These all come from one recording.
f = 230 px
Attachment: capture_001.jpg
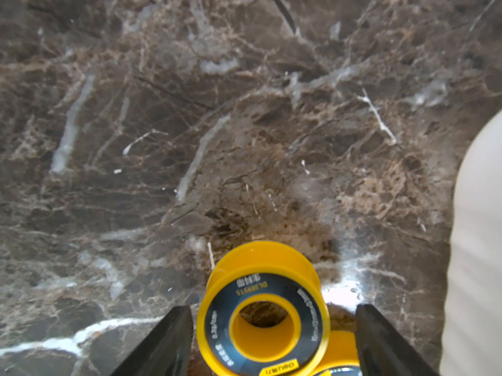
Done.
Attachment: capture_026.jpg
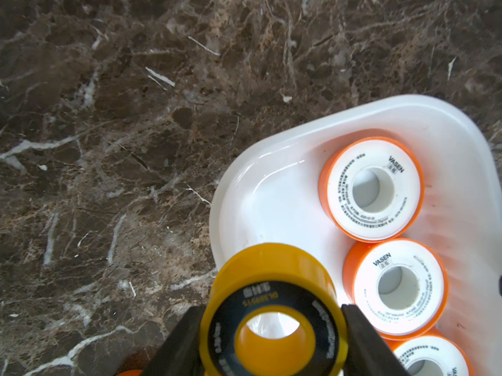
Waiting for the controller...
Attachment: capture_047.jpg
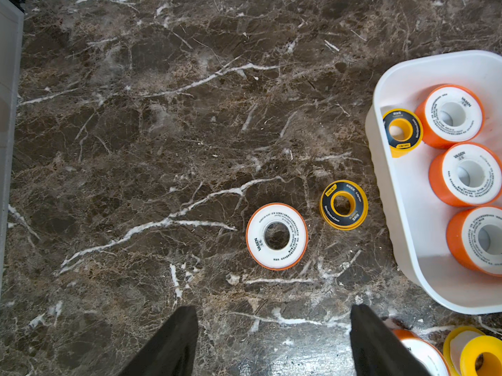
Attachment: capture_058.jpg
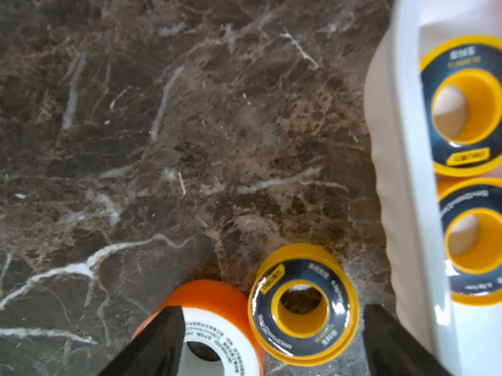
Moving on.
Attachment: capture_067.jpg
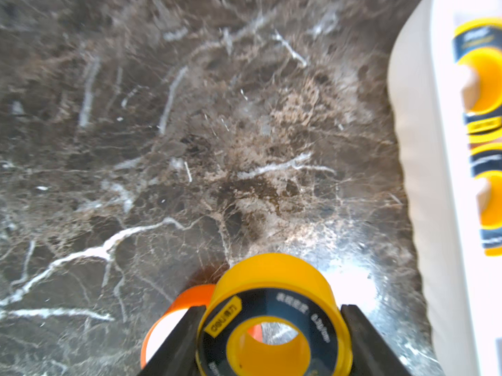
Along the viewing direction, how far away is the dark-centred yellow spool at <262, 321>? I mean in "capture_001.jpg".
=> approximately 11.6 centimetres
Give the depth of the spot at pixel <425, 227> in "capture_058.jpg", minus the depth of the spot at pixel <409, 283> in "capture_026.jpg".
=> -11.1 centimetres
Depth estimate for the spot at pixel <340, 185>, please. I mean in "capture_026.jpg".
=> approximately 16.2 centimetres
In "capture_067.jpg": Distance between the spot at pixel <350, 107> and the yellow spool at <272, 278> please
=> approximately 10.6 centimetres
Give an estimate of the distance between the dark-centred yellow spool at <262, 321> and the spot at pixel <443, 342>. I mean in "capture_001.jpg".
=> approximately 8.8 centimetres
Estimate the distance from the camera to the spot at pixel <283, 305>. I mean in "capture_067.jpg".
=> approximately 7.6 centimetres
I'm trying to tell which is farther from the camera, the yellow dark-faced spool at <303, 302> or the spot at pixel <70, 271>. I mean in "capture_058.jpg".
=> the spot at pixel <70, 271>
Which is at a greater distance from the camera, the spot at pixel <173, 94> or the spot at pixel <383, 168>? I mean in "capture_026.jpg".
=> the spot at pixel <173, 94>
